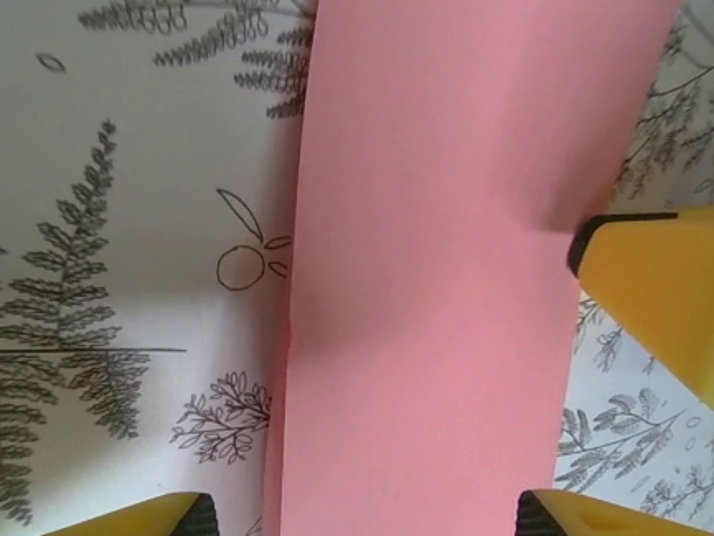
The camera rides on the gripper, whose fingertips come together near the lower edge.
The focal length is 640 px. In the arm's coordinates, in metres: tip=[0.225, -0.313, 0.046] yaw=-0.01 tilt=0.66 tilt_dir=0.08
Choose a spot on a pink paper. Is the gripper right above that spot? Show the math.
Pink paper: at (493, 22)
Going straight down, the gripper lands at: (256, 417)
Offset right in the picture ≈ 0.054 m
Offset up in the picture ≈ 0.067 m
Picture right, in the arm's axes = (cos(yaw), sin(yaw)) = (cos(-0.01), sin(-0.01)) = (1.000, -0.010)
Picture up, in the arm's axes = (-sin(yaw), cos(yaw)) = (0.010, 1.000)
Move = offset right × picture right + offset up × picture up = 0.054 × (1.000, -0.010) + 0.067 × (0.010, 1.000) = (0.055, 0.066) m
New position = tip + move = (0.225, -0.313) + (0.055, 0.066) = (0.280, -0.247) m
Length of the move = √(0.055² + 0.066²) = 0.086 m
Lined up (within 0.02 m)? 0.086 ≥ 0.02, so no
